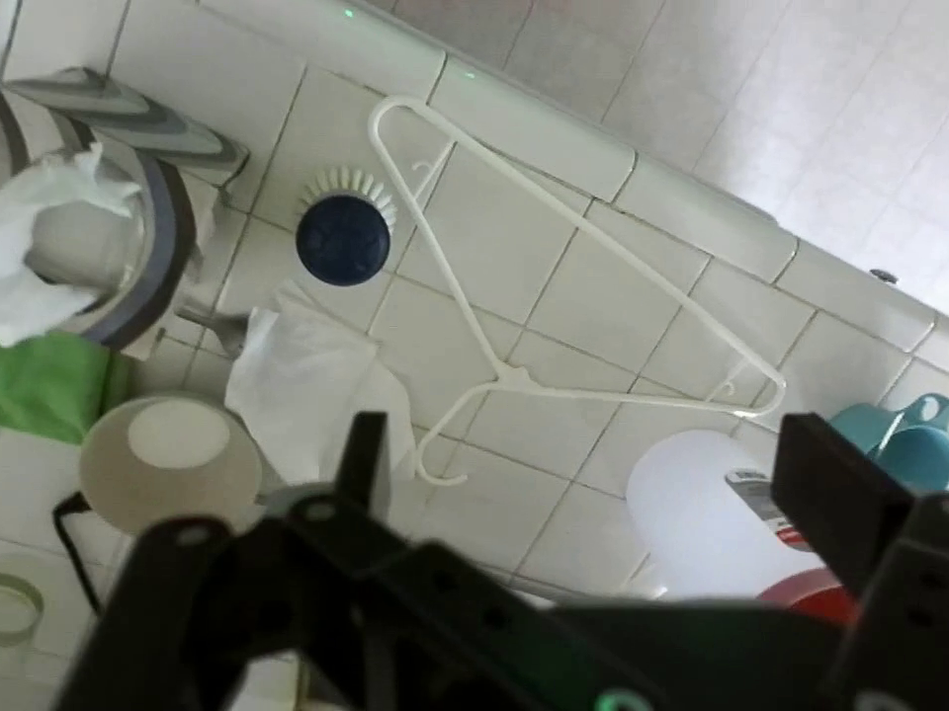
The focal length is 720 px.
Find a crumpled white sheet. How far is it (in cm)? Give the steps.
Location: (301, 380)
Edge pixels: (278, 477), (366, 338)
Span in the image = sqrt((366 - 278)^2 + (477 - 338)^2) = 165 px
Physical span ≈ 12.2 cm
Distance from the camera = focal length * physical span / span in the image = 720 * 12.2 / 165 = 53.2 cm
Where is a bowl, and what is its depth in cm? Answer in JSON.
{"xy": [153, 475], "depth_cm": 55.6}
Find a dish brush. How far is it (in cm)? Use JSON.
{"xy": [343, 240], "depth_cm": 44.3}
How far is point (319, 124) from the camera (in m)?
0.488
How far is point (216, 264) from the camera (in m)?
0.518
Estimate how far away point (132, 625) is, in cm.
9.0
